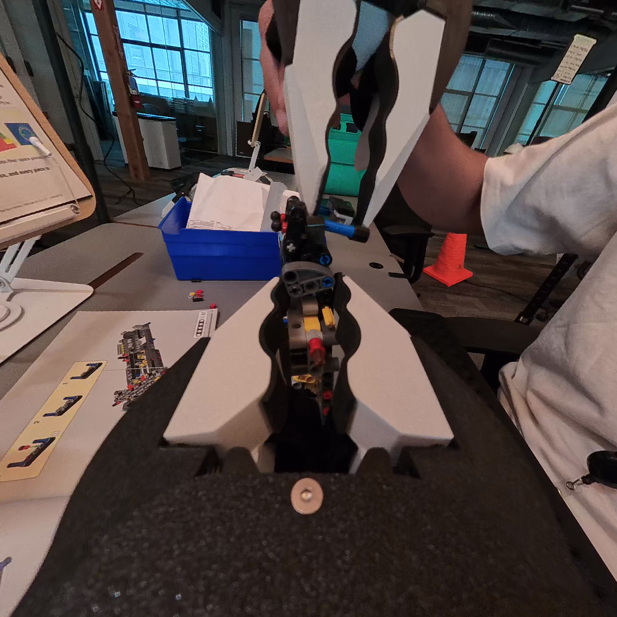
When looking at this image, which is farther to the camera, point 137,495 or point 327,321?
point 327,321

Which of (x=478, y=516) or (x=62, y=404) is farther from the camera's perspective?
(x=62, y=404)

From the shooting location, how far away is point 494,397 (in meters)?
0.320

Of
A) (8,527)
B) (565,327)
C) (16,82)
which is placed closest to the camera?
(8,527)

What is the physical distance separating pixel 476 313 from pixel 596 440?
6.261 ft

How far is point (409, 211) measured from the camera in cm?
122.0

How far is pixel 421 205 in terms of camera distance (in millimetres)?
369

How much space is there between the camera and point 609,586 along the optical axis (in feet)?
0.604

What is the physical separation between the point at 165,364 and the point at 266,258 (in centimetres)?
25.5

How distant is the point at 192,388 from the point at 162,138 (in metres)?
5.637

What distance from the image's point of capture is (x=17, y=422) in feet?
0.827

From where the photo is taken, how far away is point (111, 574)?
0.041 m

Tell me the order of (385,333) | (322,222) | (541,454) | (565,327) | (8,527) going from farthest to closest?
1. (565,327)
2. (541,454)
3. (8,527)
4. (322,222)
5. (385,333)

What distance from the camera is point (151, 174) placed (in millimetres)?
4288

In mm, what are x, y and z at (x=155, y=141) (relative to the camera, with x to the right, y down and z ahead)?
(-2490, -2739, 4409)

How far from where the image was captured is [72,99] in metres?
0.555

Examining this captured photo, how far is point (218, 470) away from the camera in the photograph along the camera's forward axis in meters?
0.063

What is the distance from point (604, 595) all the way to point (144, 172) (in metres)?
4.973

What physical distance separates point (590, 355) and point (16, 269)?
734 mm

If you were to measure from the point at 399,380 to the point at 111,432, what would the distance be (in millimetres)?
76

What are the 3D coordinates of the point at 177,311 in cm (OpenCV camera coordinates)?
(-20.3, 0.5, 41.8)

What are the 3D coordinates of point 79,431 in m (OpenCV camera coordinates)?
(-0.213, 0.115, 0.251)

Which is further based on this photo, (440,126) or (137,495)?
(440,126)
